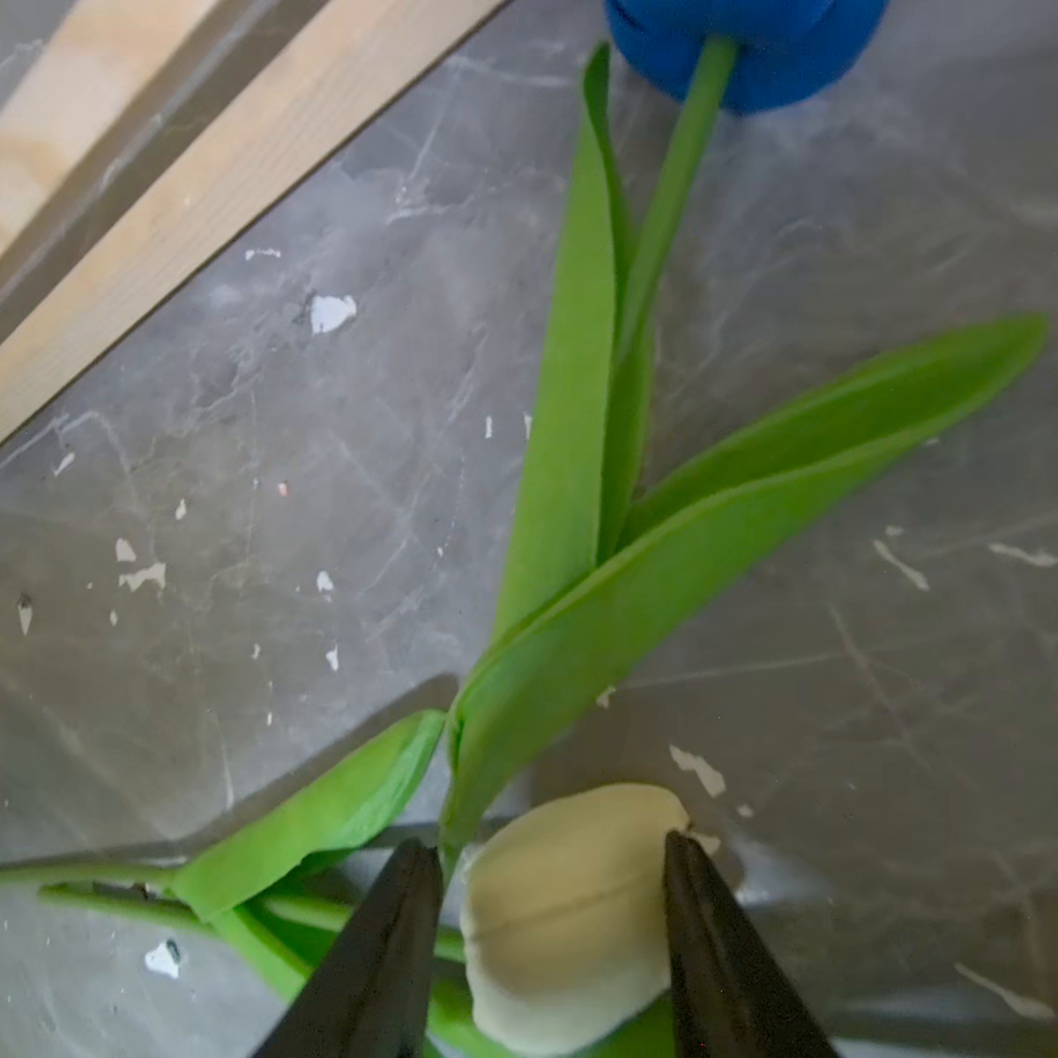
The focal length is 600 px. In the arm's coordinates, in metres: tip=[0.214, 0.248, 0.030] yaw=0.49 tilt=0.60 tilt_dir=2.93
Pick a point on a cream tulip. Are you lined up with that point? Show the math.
Cream tulip: at (567, 915)
Going straight down, the gripper lands at: (545, 863)
Offset right in the image ~ 0.004 m
Offset up in the image ~ -0.007 m
Image right, in the arm's axes = (cos(yaw), sin(yaw)) = (cos(0.49), sin(0.49)) = (0.882, 0.471)
Image up, in the arm's axes = (-sin(yaw), cos(yaw)) = (-0.471, 0.882)
Move = offset right * image right + offset up * image up = 0.004 * (0.882, 0.471) + (-0.007) * (-0.471, 0.882) = (0.007, -0.004) m
New position = tip + move = (0.214, 0.248) + (0.007, -0.004) = (0.221, 0.244) m
Length of the move = sqrt(0.007**2 + (-0.004)**2) = 0.008 m
Lined up (within 0.02 m)? 0.008 < 0.02, so yes
